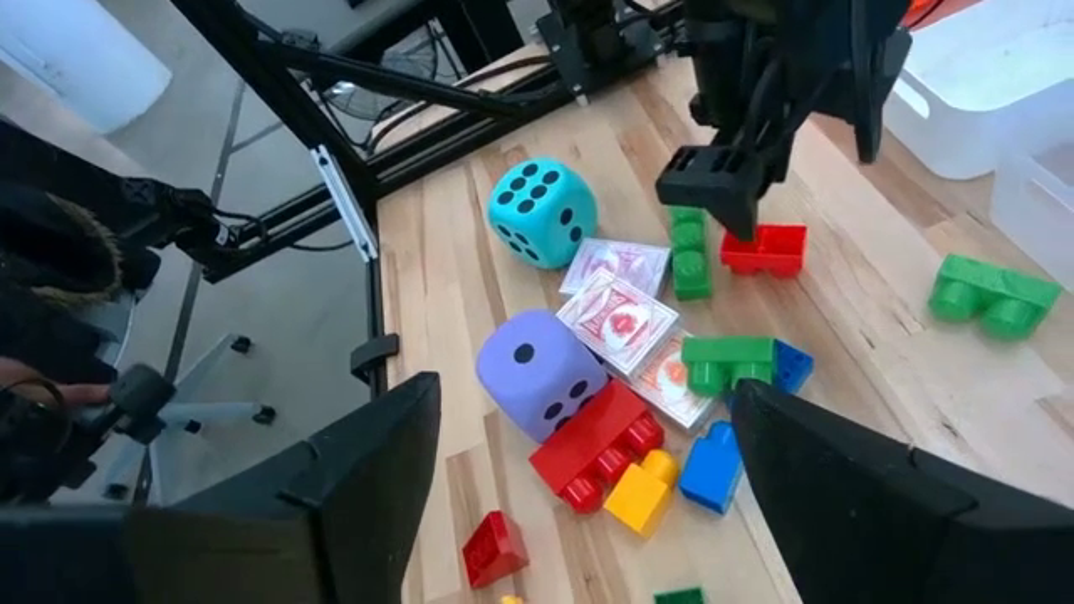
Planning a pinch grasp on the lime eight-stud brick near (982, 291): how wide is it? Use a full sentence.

To fit around the lime eight-stud brick near (982, 291), the fingers should spread 1.6in.

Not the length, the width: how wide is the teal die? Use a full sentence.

The teal die measures 3.9in across.

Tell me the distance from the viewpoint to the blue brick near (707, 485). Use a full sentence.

In camera coordinates, the blue brick near (707, 485) has a depth of 14.4in.

